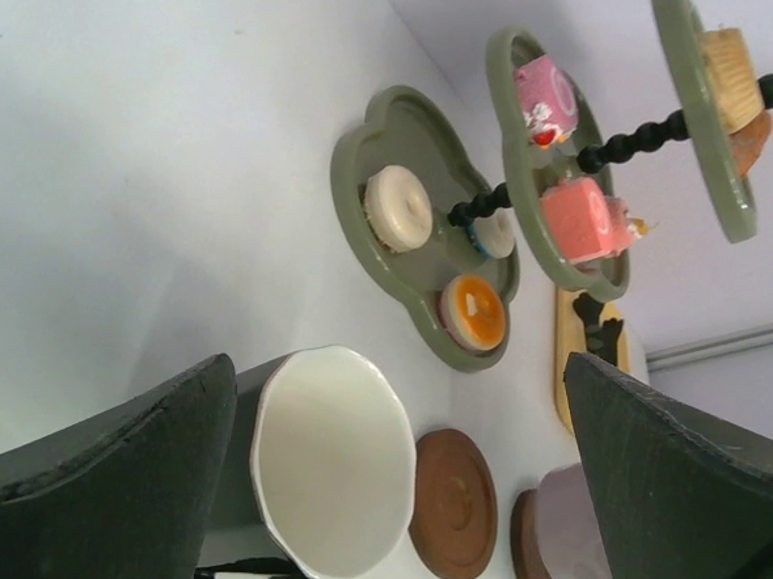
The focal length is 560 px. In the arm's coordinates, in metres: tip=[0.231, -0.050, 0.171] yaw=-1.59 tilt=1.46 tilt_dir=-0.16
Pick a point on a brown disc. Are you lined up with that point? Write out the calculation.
Brown disc: at (455, 493)
Going straight down, the gripper lands at: (258, 410)
Offset right in the image ≈ 0.265 m
Offset up in the image ≈ 0.022 m (measured in the arm's xy plane; from this camera angle, the point appears below the landing spot)
Image right, in the arm's axes = (cos(yaw), sin(yaw)) = (cos(-1.59), sin(-1.59)) = (-0.019, -1.000)
Image up, in the arm's axes = (-sin(yaw), cos(yaw)) = (1.000, -0.019)
Move = offset right × image right + offset up × image up = 0.265 × (-0.019, -1.000) + 0.022 × (1.000, -0.019) = (0.017, -0.265) m
Target = tip + move = (0.231, -0.050) + (0.017, -0.265) = (0.248, -0.315) m
Length of the move = √(0.017² + (-0.265)²) = 0.266 m
Lined up (within 0.02 m)? 0.266 ≥ 0.02, so no
